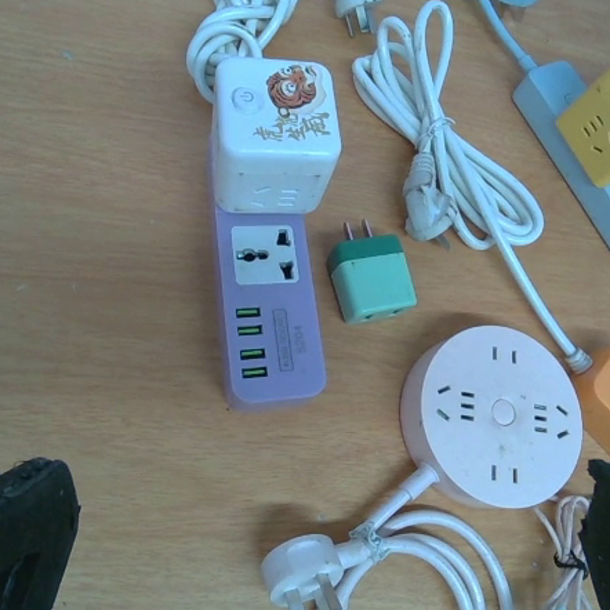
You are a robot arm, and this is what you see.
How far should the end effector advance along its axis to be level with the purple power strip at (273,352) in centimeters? 16.4 centimeters
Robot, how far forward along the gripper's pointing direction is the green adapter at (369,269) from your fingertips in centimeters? 21.4 centimeters
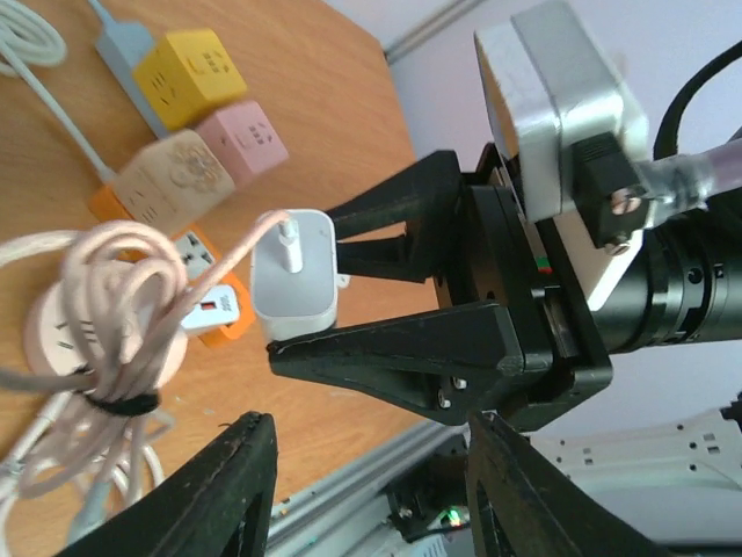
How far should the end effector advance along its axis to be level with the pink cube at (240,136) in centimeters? 32.4 centimeters
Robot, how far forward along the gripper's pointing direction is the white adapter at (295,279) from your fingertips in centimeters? 5.9 centimeters
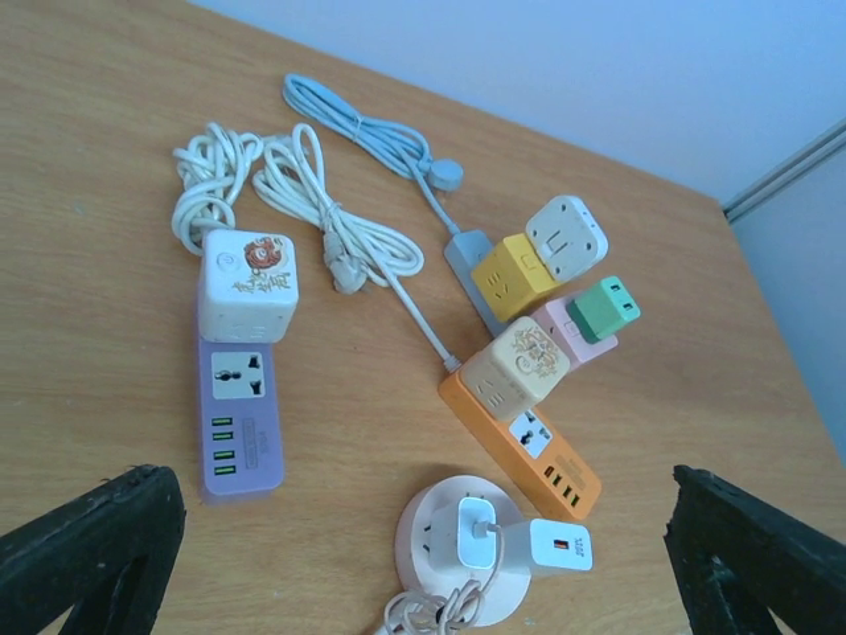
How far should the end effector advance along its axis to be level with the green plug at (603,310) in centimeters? 30.6 centimeters
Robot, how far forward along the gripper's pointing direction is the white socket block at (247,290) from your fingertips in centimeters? 22.0 centimeters
